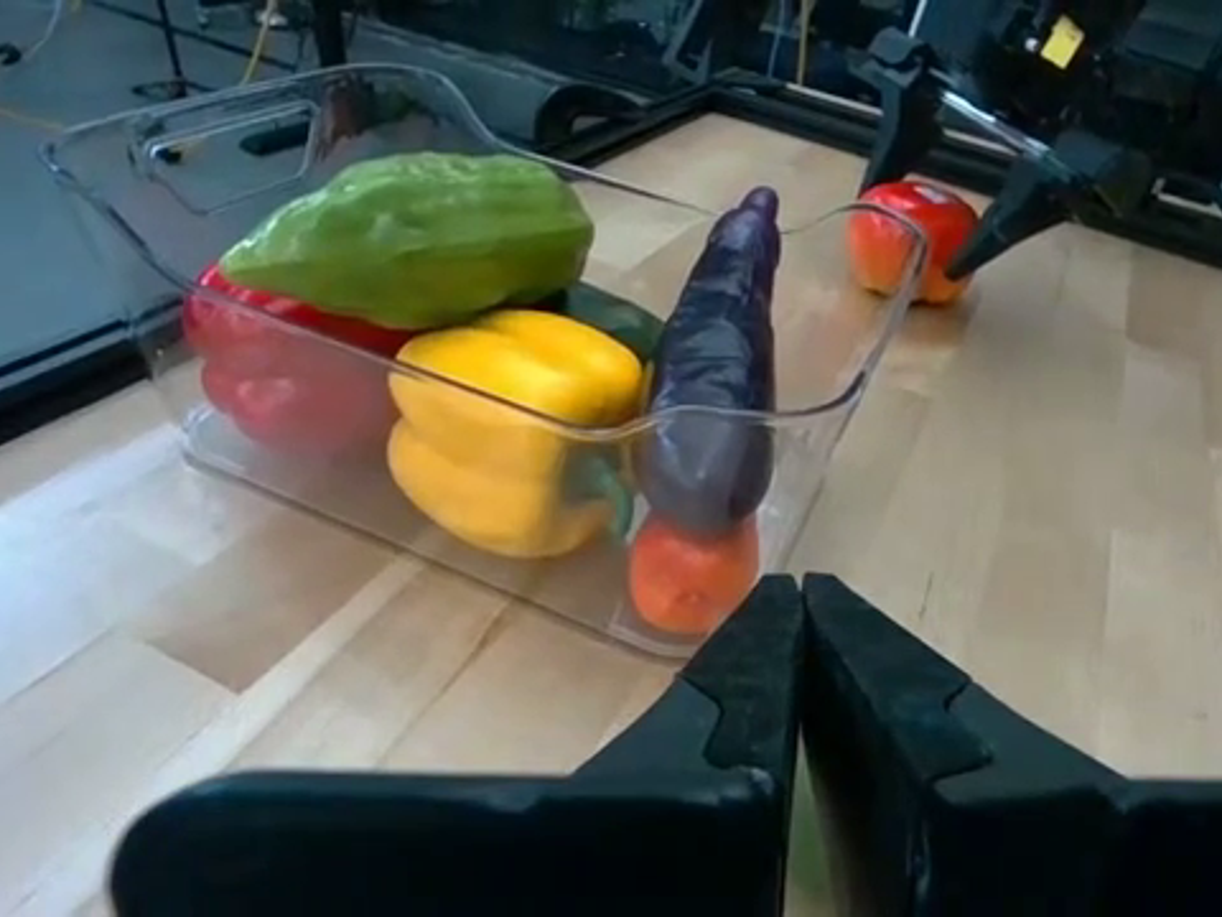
Operator: What does the purple eggplant at 703,459 measure across? Measure in millimetres.
Robot: 37
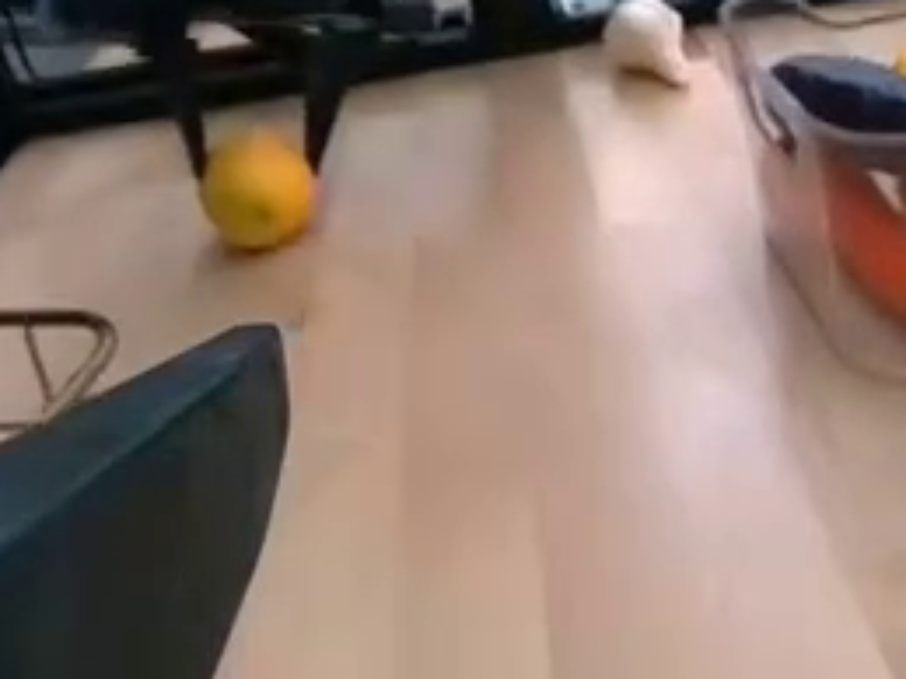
Operator: What does the yellow fruit at 260,187 measure across? Measure in millimetres.
Robot: 57
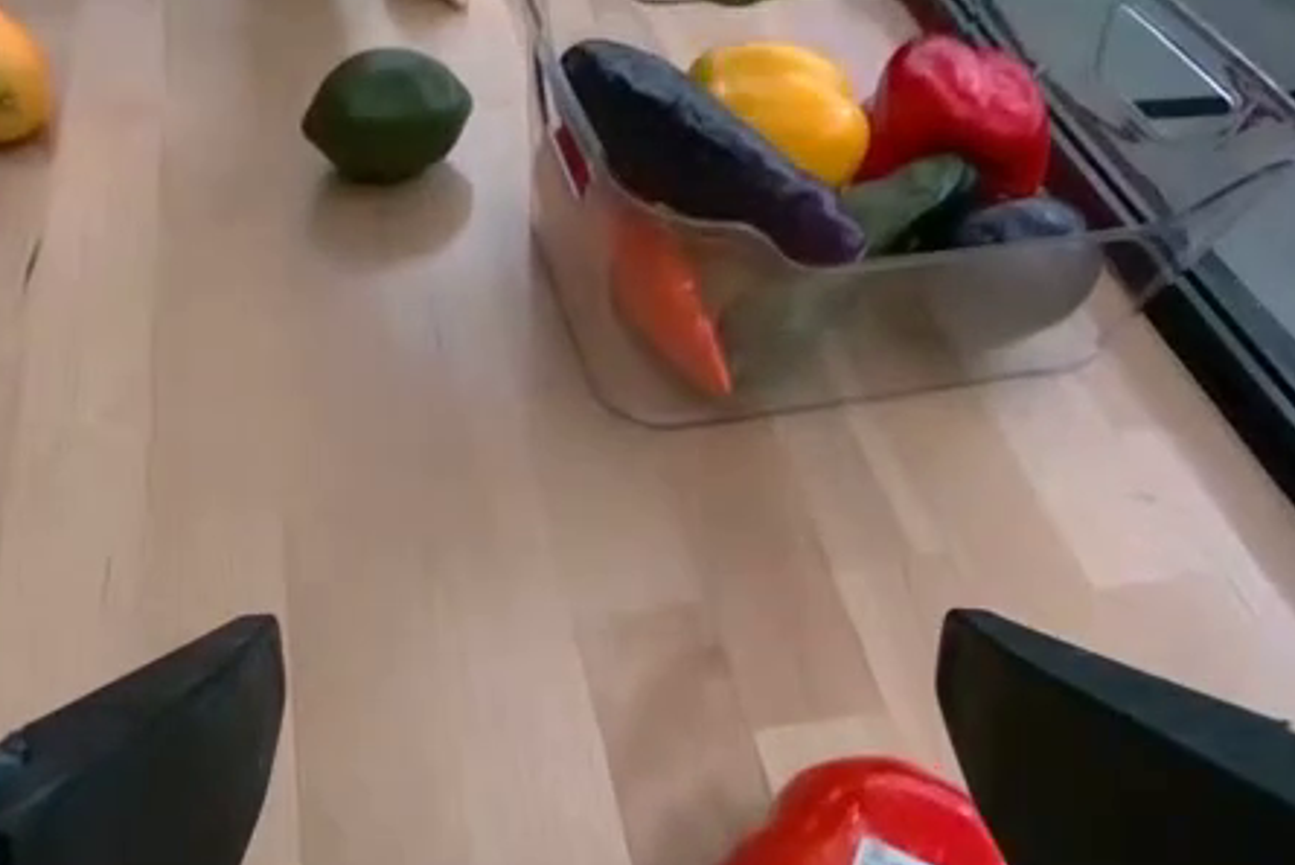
Operator: What does the dark green fruit at 388,109 measure across? Measure in millimetres.
Robot: 64
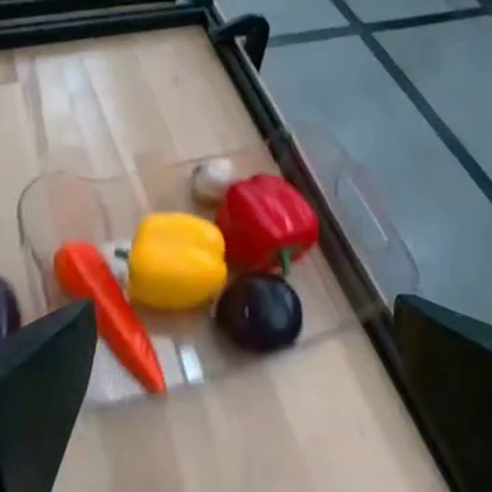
Operator: What does the yellow bell pepper at 176,265 measure across? Measure in millimetres.
Robot: 73
